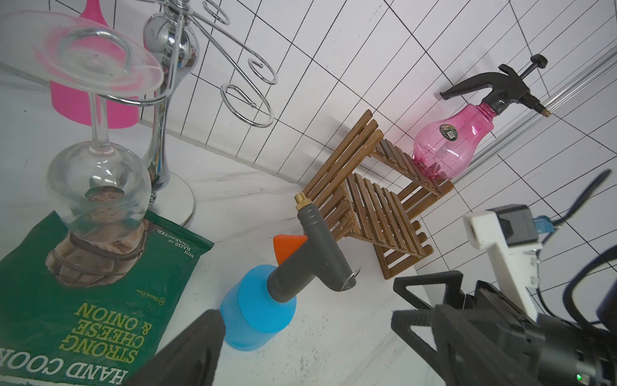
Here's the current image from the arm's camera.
<question>How far is the green snack bag at x=88, y=299 laterally from where the fingertips are? (Unit: m)</question>
<answer>Laterally, the green snack bag at x=88, y=299 lies away from the gripper tips by 0.242 m left.</answer>
<question>Tell me whether the jaws would still fall short of the green snack bag at x=88, y=299 once pushed 0.044 m along their axis. Yes or no?</question>
<answer>yes</answer>
